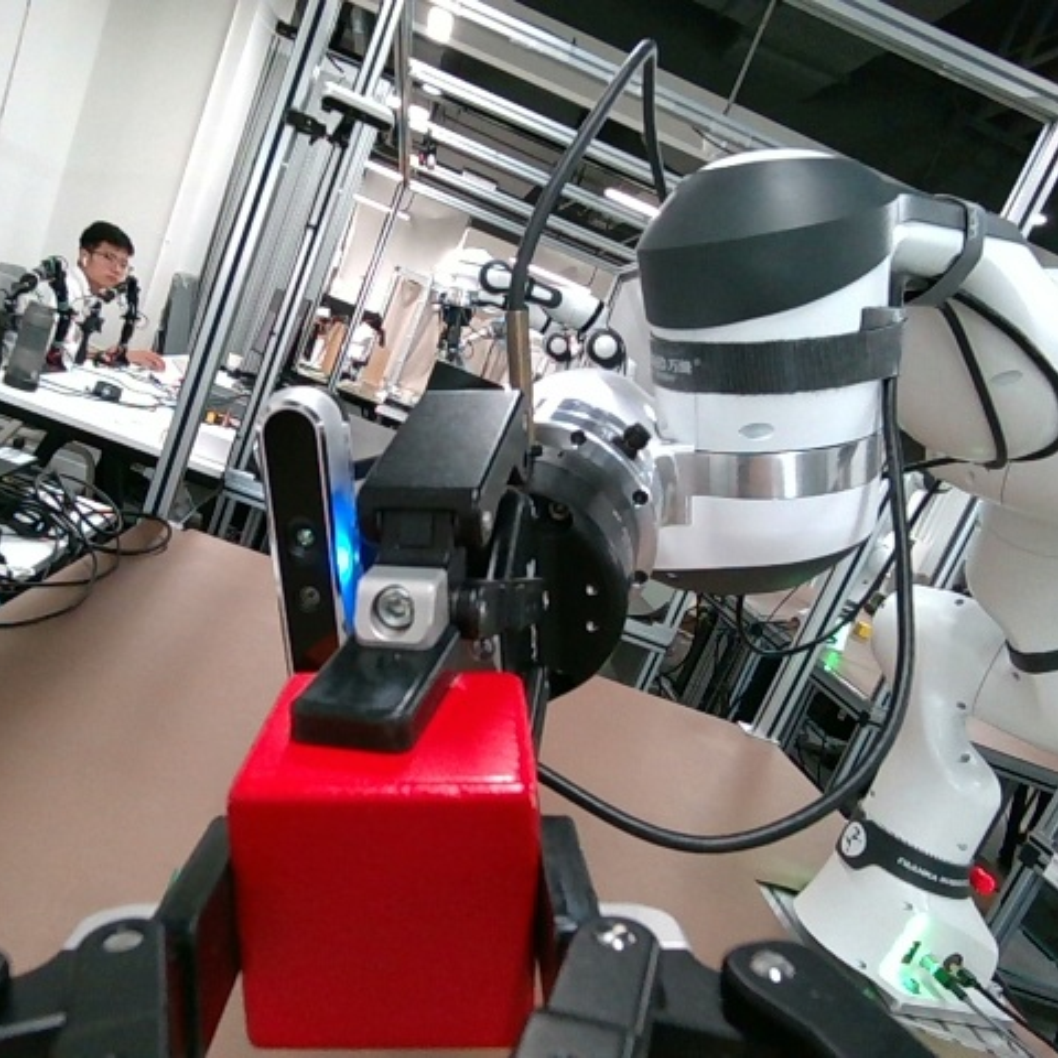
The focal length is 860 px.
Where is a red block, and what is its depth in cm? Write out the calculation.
Location: (384, 865)
Opposite edges: (235, 863), (539, 859)
Apparent size = √((539 − 235)² + (863 − 859)²) = 304 px
True size ≈ 4.7 cm
Distance = focal length × true size ÷ apparent size = 860 × 4.7 ÷ 304 = 13.3 cm
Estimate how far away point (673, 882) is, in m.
0.939
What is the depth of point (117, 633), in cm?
103.9
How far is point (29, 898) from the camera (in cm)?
58.7
